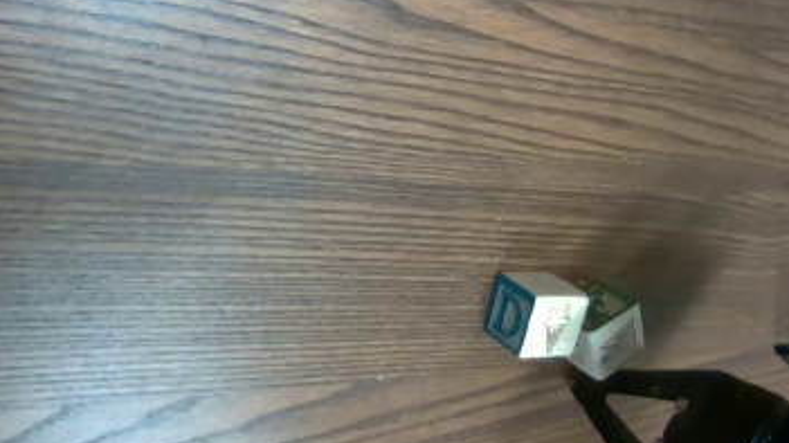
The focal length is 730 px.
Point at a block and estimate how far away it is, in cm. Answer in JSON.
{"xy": [540, 304], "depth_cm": 30.8}
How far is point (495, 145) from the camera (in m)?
0.301
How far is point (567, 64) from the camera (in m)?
0.299
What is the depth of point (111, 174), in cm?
24.2
